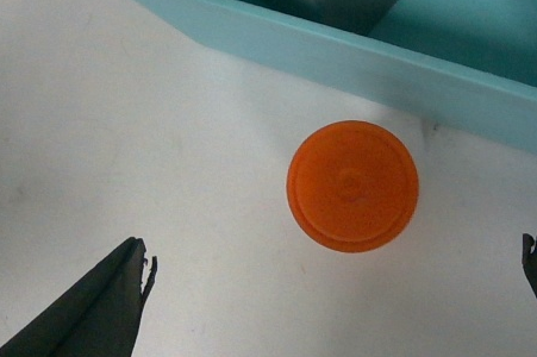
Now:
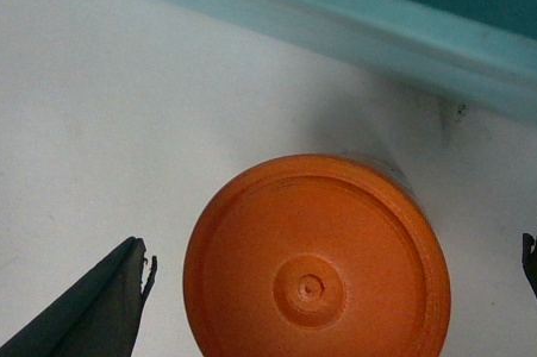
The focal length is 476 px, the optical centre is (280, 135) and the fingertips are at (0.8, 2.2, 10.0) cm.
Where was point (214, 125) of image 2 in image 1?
[274, 139]
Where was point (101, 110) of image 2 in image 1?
[197, 129]
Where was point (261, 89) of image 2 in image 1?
[305, 115]
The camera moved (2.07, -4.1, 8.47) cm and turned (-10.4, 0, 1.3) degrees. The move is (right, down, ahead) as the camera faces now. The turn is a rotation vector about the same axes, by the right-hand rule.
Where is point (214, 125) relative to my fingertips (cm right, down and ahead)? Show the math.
In image 1: (274, 139)
Lens distortion: small
Without the rotation = (274, 139) rotated by (10.4, 0, -1.3) degrees = (273, 52)
Disparity in y = 52 - 125 = -73 px
Pixels from centre = 52 - 135 = -83 px
Depth = (focal length * move down - pixels from centre * move ahead) / disparity = (476 * (-4.1) - (-83) * 8.47) / (-73) = (-1951.6 - (-703.01)) / (-73) = -1248.59 / (-73) = 17.1 cm
Right of the camera = (x - centre x) * depth / focal length = (214 - 280) * 17.1 / 476 = -2.4 cm
Down from the camera = (y - centre y) * depth / focal length = (125 - 135) * 17.1 / 476 = -0.4 cm
Offset = (right, down, depth) - fingertips = (-2.4, -0.4, 17.1) - (0.8, 2.2, 10.0) = (-3.2, -2.6, 7.1) cm
Between the fingers? no
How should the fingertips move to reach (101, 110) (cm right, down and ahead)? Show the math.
In image 1: (197, 129)
Lens distortion: small
Without the rotation = (197, 129) rotated by (10.4, 0, -1.3) degrees = (194, 43)
Disparity in x = 194 - 101 = 93 px
Pixels from centre = 194 - 280 = -86 px
Depth = (focal length * move right - pixels from centre * move ahead) / disparity = (476 * 2.07 - (-86) * 8.47) / 93 = (985.32 - (-728.42)) / 93 = 1713.74 / 93 = 18.4 cm
Right of the camera = (x - centre x) * depth / focal length = (101 - 280) * 18.4 / 476 = -6.9 cm
Down from the camera = (y - centre y) * depth / focal length = (110 - 135) * 18.4 / 476 = -1.0 cm
Offset = (right, down, depth) - fingertips = (-6.9, -1.0, 18.4) - (0.8, 2.2, 10.0) = (-7.7, -3.2, 8.4) cm
Between the fingers? no
